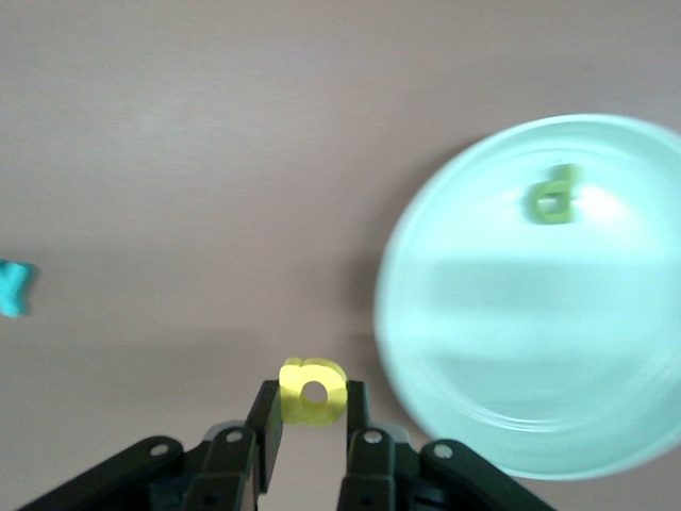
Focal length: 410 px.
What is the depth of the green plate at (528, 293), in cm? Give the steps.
Physical size ≈ 19.6 cm
Edges: (528, 124), (528, 476)
Size in pixels = 476 - 124 = 352 px
Distance = focal length · physical size / size in pixels = 410 · 19.6 / 352 = 22.8 cm
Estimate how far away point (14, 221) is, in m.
0.240
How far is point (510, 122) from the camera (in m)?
0.228
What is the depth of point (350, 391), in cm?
14.8
